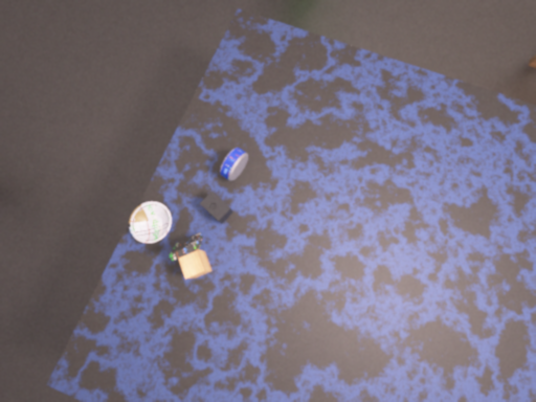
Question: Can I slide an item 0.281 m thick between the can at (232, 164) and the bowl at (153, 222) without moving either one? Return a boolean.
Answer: False

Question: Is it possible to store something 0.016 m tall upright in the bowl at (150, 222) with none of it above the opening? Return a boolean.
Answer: True

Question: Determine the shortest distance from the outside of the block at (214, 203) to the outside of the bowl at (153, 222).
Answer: 0.083 m

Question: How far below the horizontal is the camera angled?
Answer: 76°

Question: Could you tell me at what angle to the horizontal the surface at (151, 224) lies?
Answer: 2°

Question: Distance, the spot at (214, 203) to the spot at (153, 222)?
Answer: 0.177 m

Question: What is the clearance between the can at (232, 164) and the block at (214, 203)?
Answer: 0.050 m

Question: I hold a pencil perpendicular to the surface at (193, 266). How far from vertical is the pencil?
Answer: 0°

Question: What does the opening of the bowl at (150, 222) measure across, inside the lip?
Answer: 0.099 m

